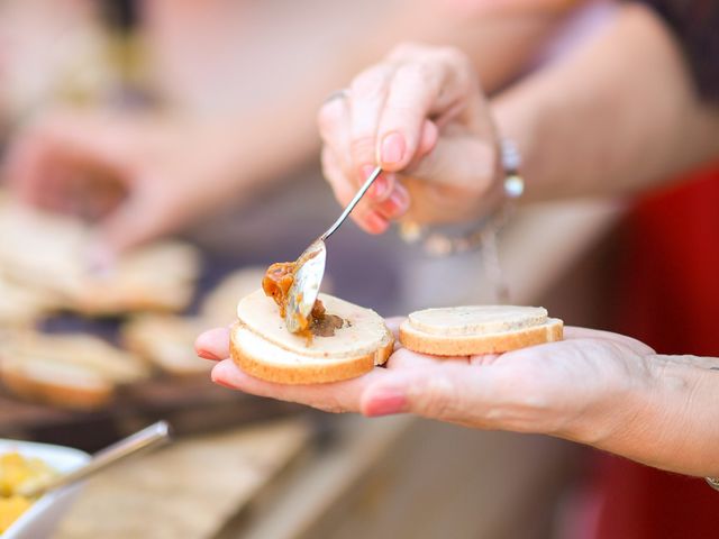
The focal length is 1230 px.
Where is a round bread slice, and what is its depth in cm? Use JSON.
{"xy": [478, 329], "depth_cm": 45.1}
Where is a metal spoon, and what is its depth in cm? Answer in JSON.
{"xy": [316, 267], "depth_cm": 46.1}
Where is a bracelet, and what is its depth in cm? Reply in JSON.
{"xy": [481, 228], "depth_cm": 61.5}
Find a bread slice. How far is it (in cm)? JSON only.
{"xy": [302, 354], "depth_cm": 44.4}
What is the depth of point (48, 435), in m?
0.551
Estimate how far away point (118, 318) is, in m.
0.700
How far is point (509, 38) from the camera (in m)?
0.798
